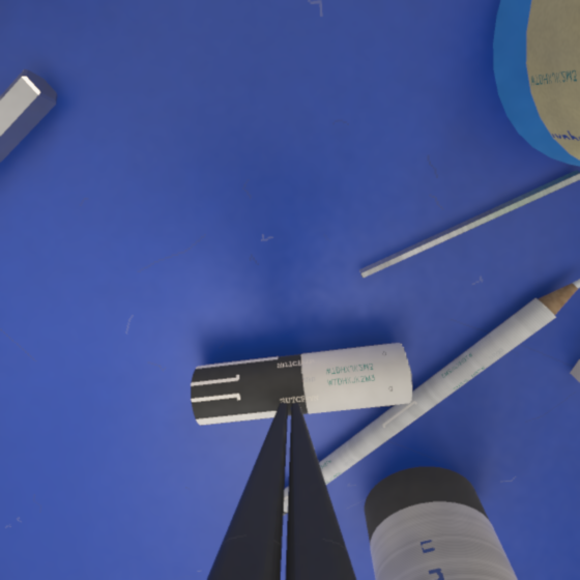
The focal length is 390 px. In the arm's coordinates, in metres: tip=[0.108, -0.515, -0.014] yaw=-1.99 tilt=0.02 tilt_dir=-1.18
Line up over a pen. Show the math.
Pen: pixel (446, 381)
Going straight down, the gripper lands at: (289, 407)
Error right in the picture ≈ 0.050 m
Error up in the picture ≈ 0.003 m
Picture right, in the arm's axes = (cos(yaw), sin(yaw)) = (cos(-1.99), sin(-1.99)) = (-0.407, -0.913)
Picture up, in the arm's axes = (-sin(yaw), cos(yaw)) = (0.913, -0.407)
Move = error right * picture right + error up * picture up = 0.050 * (-0.407, -0.913) + 0.003 * (0.913, -0.407) = (-0.018, -0.047) m
New position = tip + move = (0.108, -0.515) + (-0.018, -0.047) = (0.090, -0.562) m
Distance to move = sqrt((-0.018)^2 + (-0.047)^2) = 0.050 m
Lined up to begin with (within 0.02 m)? 0.050 >= 0.02, so no
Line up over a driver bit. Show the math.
Driver bit: pixel (472, 223)
Going straight down, the gripper lands at: (289, 407)
Error right in the picture ≈ 0.048 m
Error up in the picture ≈ 0.053 m
Picture right, in the arm's axes = (cos(yaw), sin(yaw)) = (cos(-1.99), sin(-1.99)) = (-0.407, -0.913)
Picture up, in the arm's axes = (-sin(yaw), cos(yaw)) = (0.913, -0.407)
Move = error right * picture right + error up * picture up = 0.048 * (-0.407, -0.913) + 0.053 * (0.913, -0.407) = (0.029, -0.065) m
New position = tip + move = (0.108, -0.515) + (0.029, -0.065) = (0.137, -0.580) m
Distance to move = sqrt(0.029^2 + (-0.065)^2) = 0.071 m
Lined up to begin with (within 0.02 m)? 0.071 >= 0.02, so no
